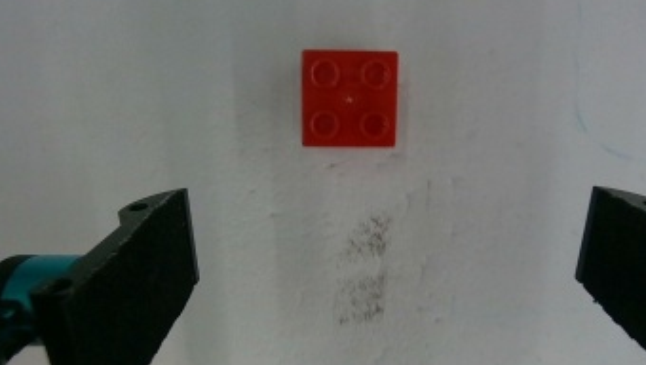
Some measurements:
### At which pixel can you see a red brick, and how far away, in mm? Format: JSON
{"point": [348, 97], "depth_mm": 134}

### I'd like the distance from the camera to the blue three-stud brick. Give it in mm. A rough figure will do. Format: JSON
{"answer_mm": null}

